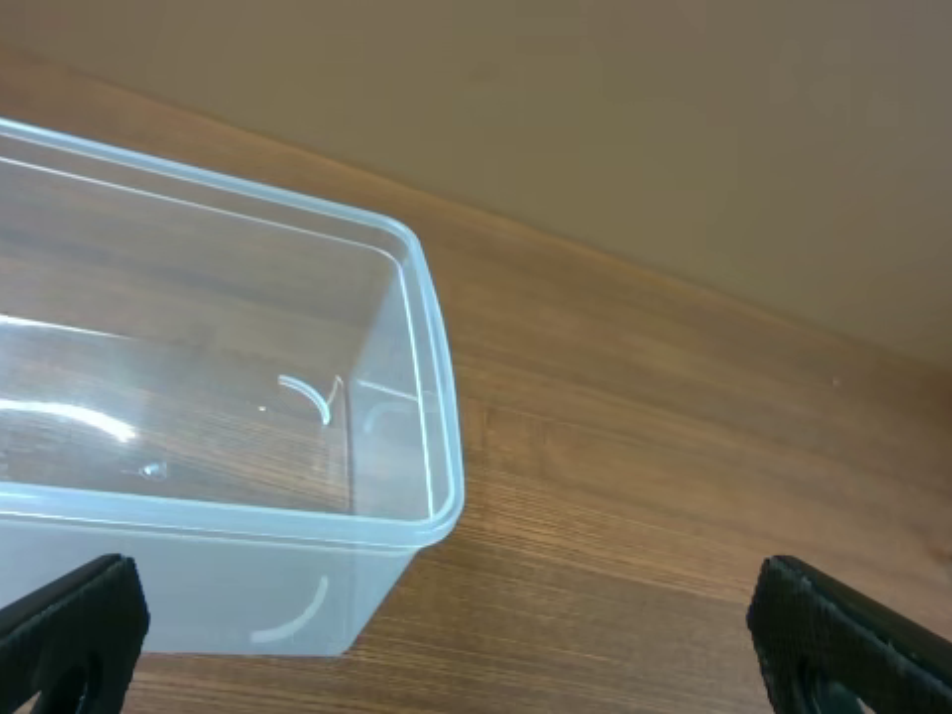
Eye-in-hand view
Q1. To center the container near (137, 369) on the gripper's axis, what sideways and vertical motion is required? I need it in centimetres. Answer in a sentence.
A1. Aligning the claw with the container near (137, 369) in the tool frame takes 15.8 centimeters to the left and 7.3 centimeters down.

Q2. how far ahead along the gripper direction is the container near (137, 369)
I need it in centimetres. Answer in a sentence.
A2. Along the tool axis, the container near (137, 369) sits beyond the tool tip by 21.3 centimeters.

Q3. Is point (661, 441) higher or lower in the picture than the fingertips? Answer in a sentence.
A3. In the picture, point (661, 441) appears higher than the fingertips.

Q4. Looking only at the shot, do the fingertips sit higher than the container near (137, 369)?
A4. No.

